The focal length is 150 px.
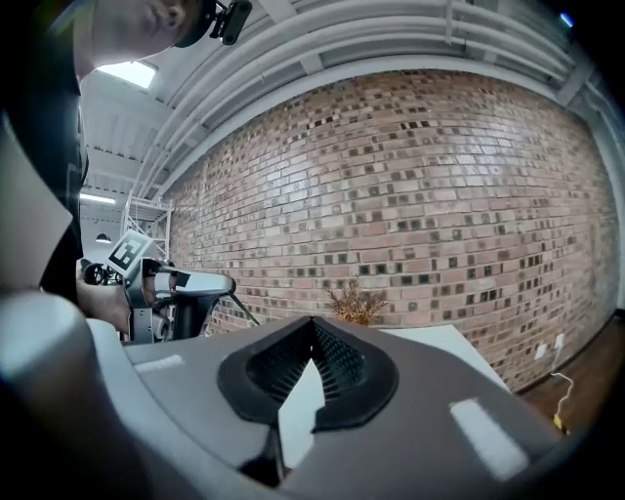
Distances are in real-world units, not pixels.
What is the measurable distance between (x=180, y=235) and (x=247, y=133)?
53.60 inches

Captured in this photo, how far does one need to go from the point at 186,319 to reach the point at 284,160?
949 mm

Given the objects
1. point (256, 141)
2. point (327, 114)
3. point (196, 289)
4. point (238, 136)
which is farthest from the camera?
point (238, 136)

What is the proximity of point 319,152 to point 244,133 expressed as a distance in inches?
32.78

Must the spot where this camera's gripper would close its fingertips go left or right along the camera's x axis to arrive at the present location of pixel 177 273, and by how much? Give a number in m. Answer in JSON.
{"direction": "left", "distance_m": 0.166}

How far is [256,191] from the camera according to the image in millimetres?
923

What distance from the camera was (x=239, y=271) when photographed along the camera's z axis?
94.9 cm

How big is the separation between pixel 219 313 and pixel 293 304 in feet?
2.469

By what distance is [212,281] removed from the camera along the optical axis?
0.566 feet

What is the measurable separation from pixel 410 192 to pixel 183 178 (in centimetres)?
246.4

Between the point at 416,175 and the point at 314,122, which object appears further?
the point at 314,122

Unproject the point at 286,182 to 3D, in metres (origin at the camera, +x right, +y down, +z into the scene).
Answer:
(-0.160, -0.384, 0.834)

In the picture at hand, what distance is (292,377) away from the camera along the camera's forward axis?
0.083 metres

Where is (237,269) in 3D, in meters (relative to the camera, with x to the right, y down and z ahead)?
(-0.527, 0.159, 0.958)

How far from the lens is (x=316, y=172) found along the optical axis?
762 millimetres

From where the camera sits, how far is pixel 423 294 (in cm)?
54.6

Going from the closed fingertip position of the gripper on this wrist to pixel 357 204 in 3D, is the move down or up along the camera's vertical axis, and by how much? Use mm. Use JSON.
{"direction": "up", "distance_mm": 252}

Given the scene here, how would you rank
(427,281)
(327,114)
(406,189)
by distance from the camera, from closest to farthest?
(427,281) → (406,189) → (327,114)

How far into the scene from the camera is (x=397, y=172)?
1.979ft

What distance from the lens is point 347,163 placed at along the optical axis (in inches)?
27.55

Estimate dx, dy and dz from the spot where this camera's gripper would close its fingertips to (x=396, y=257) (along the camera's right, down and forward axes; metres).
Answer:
(0.375, -0.004, 0.493)

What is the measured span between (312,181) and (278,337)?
805mm

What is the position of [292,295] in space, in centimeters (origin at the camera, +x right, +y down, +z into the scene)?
(-11.5, 27.1, 78.7)

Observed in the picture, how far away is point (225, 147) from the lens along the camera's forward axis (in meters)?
1.130

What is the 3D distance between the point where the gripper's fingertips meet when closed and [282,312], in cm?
79.2

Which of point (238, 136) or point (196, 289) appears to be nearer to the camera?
point (196, 289)
